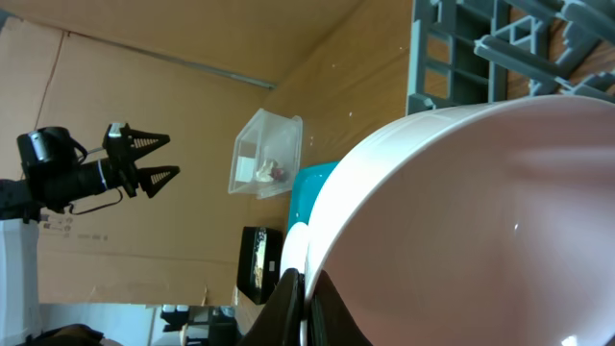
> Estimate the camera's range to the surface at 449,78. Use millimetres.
268 mm
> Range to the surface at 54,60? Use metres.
0.951 m
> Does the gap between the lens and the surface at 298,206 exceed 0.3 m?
yes
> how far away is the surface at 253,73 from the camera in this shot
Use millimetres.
1036 mm
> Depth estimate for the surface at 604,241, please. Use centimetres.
12.8 cm
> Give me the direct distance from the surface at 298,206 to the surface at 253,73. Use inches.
21.7 in
